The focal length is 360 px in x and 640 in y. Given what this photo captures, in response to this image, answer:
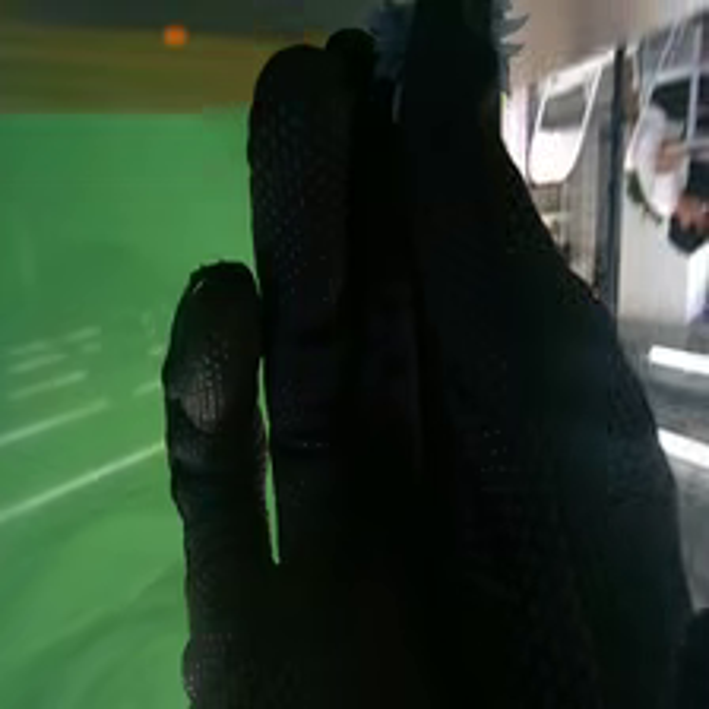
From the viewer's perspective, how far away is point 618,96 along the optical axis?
871 millimetres

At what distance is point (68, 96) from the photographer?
243 mm

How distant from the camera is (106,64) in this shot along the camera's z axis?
0.705 feet

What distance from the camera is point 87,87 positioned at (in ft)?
0.77

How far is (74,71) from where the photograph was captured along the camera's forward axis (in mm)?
216

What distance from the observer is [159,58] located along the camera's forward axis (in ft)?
0.71

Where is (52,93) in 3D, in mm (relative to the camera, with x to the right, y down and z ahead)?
(-204, -97, 237)

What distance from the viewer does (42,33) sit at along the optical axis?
18.0cm

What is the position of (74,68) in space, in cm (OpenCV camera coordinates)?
(-17.1, -9.6, 21.4)

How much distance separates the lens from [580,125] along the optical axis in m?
2.17

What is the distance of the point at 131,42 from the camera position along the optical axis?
19.8 centimetres
